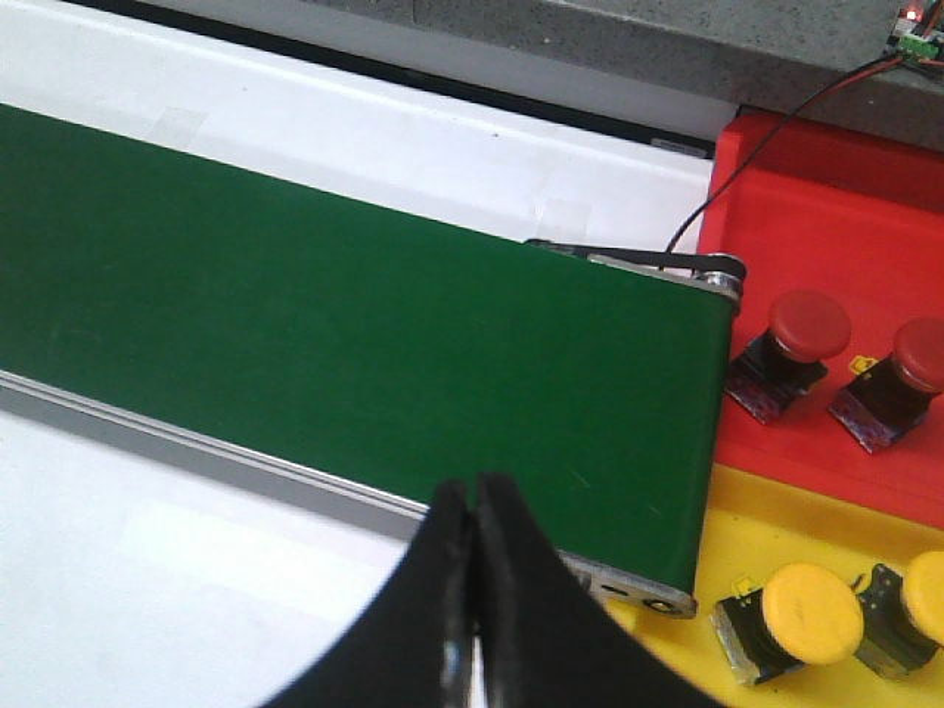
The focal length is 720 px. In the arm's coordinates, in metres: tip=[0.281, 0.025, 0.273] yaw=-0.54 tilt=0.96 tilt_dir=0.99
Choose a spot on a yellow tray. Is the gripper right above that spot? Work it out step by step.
Yellow tray: pixel (764, 524)
Where the gripper would land: below the picture
Gap right in the picture ≈ 0.156 m
Gap up in the picture ≈ 0.089 m
Picture right, in the arm's axes = (cos(yaw), sin(yaw)) = (cos(-0.54), sin(-0.54)) = (0.858, -0.514)
Picture up, in the arm's axes = (-sin(yaw), cos(yaw)) = (0.514, 0.858)
Move = gap right × picture right + gap up × picture up = 0.156 × (0.858, -0.514) + 0.089 × (0.514, 0.858) = (0.180, -0.004) m
Target = tip + move = (0.281, 0.025) + (0.180, -0.004) = (0.461, 0.021) m
Distance to move = √(0.180² + (-0.004)²) = 0.180 m
Lined up (within 0.02 m)? 0.180 ≥ 0.02, so no
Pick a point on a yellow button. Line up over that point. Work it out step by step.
Yellow button: pixel (811, 611)
Where the gripper would land: below the picture
Gap right in the picture ≈ 0.134 m
Gap up in the picture ≈ 0.030 m
Picture right, in the arm's axes = (cos(yaw), sin(yaw)) = (cos(-0.54), sin(-0.54)) = (0.858, -0.514)
Picture up, in the arm's axes = (-sin(yaw), cos(yaw)) = (0.514, 0.858)
Move = gap right × picture right + gap up × picture up = 0.134 × (0.858, -0.514) + 0.030 × (0.514, 0.858) = (0.130, -0.043) m
Target = tip + move = (0.281, 0.025) + (0.130, -0.043) = (0.411, -0.018) m
Distance to move = √(0.130² + (-0.043)²) = 0.137 m
Lined up before the move (within 0.02 m)? 0.137 ≥ 0.02, so no
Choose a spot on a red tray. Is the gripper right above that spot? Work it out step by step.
Red tray: pixel (837, 210)
Where the gripper would land: below the picture
Gap right in the picture ≈ 0.250 m
Gap up in the picture ≈ 0.295 m
Picture right, in the arm's axes = (cos(yaw), sin(yaw)) = (cos(-0.54), sin(-0.54)) = (0.858, -0.514)
Picture up, in the arm's axes = (-sin(yaw), cos(yaw)) = (0.514, 0.858)
Move = gap right × picture right + gap up × picture up = 0.250 × (0.858, -0.514) + 0.295 × (0.514, 0.858) = (0.366, 0.125) m
Target = tip + move = (0.281, 0.025) + (0.366, 0.125) = (0.647, 0.150) m
Distance to move = √(0.366² + 0.125²) = 0.387 m
Lined up (within 0.02 m)? 0.387 ≥ 0.02, so no
